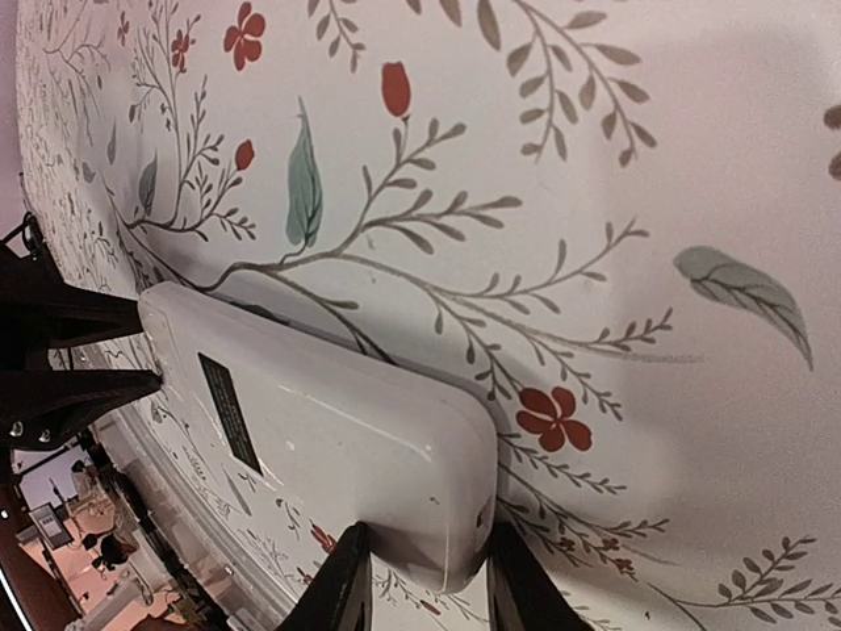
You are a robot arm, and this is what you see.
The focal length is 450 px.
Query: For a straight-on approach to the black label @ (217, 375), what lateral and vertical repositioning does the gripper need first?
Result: Translate 5.5 cm left and 2.7 cm up.
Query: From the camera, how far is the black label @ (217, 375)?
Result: Looks like 10.9 cm.
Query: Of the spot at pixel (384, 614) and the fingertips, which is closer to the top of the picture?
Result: The fingertips are closer to the top edge than the spot at pixel (384, 614).
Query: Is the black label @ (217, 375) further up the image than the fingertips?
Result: Yes.
